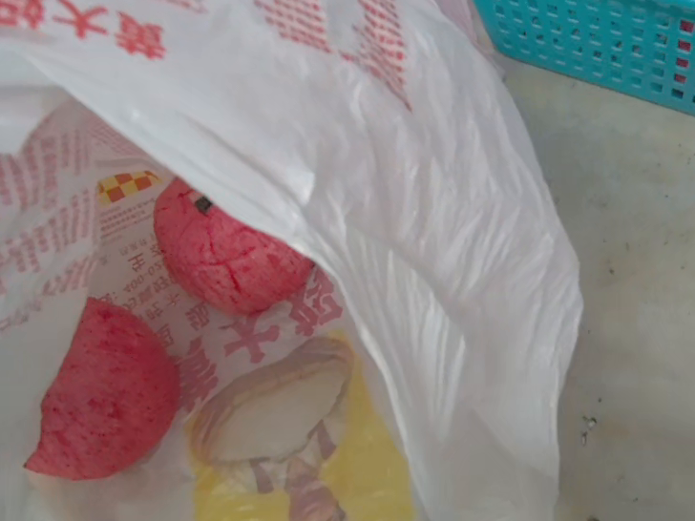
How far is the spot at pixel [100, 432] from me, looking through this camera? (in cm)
Measured from the camera, the spot at pixel [100, 432] is 24.2 cm away.
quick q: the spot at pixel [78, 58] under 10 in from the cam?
Yes.
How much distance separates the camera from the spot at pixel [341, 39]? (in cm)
Along the camera's viewing axis, the spot at pixel [341, 39] is 14.4 cm out.
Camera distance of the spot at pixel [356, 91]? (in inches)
Seen from the camera, the spot at pixel [356, 91] lies at a depth of 5.4 in.
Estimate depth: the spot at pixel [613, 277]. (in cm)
The depth of the spot at pixel [613, 277] is 28.1 cm.
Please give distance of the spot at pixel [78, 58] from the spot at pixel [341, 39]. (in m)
The real-world distance between the spot at pixel [78, 58] and the spot at pixel [341, 39] is approximately 0.055 m.
